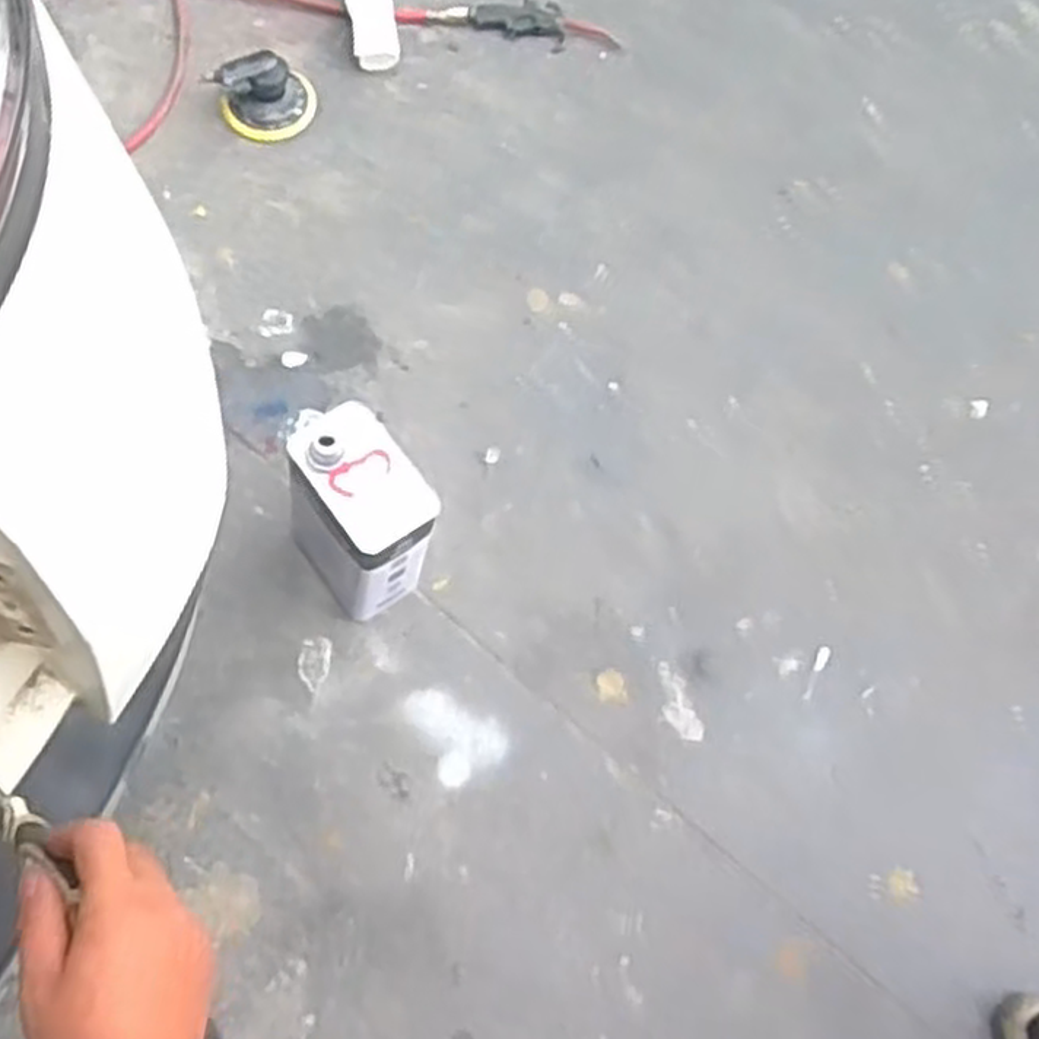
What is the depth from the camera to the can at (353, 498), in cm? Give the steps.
Edge pixels: (298, 419), (414, 589)
Real size parallel to the image plane ≈ 24.3 cm
Size in pixels = √((414 − 298)² + (589 − 419)²) = 206 px
Focal length ≈ 1080 px
Distance = focal length × real size / size in pixels = 1080 × 24.3 / 206 = 127.4 cm
